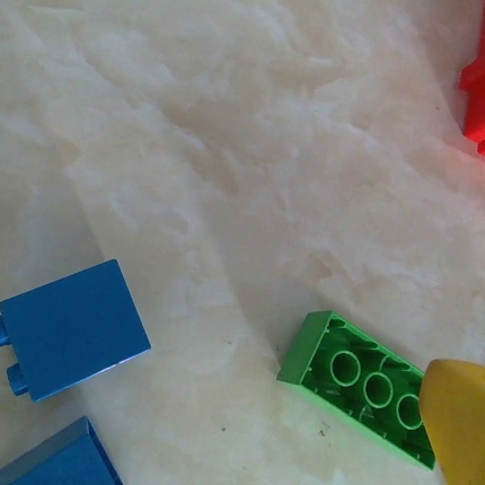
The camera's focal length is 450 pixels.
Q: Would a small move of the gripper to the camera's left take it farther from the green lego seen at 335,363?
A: Yes
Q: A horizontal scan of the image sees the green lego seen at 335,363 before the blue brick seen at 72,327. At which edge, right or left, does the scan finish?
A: Left
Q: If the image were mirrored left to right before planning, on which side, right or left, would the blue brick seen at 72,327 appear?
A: Right
